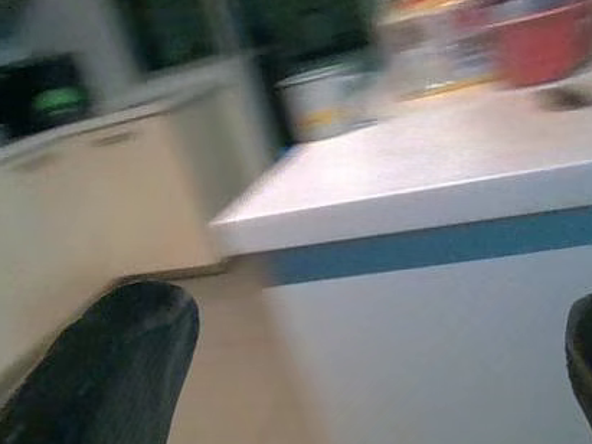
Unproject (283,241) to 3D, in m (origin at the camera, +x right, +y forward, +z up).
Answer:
(-0.010, 0.498, -0.017)

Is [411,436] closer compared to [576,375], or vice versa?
[576,375]

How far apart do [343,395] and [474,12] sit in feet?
1.728

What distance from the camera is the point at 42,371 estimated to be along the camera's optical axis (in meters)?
0.070

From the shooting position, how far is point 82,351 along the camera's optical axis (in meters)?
0.073

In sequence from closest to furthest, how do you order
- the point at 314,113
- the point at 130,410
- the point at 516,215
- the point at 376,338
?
the point at 130,410 → the point at 516,215 → the point at 376,338 → the point at 314,113

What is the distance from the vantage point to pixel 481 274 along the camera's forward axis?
1.541ft

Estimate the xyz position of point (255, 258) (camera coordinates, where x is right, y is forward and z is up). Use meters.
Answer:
(-0.035, 0.525, -0.033)

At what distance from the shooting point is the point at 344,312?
525 millimetres

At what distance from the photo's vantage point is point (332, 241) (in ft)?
1.623

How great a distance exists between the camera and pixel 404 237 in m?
0.476

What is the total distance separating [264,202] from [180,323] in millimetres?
442

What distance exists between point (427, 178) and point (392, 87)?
53.4 centimetres

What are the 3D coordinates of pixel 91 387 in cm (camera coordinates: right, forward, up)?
(-2.3, 6.7, -1.9)

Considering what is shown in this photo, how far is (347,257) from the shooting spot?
500mm

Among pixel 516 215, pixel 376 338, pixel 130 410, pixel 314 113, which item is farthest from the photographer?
pixel 314 113

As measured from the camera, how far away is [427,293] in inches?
19.39

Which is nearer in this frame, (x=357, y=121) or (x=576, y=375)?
(x=576, y=375)

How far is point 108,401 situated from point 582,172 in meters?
0.407

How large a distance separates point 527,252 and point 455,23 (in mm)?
442

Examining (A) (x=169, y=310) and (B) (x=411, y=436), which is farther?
(B) (x=411, y=436)

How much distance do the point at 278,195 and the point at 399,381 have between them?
0.681 feet

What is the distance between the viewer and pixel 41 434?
0.200 ft
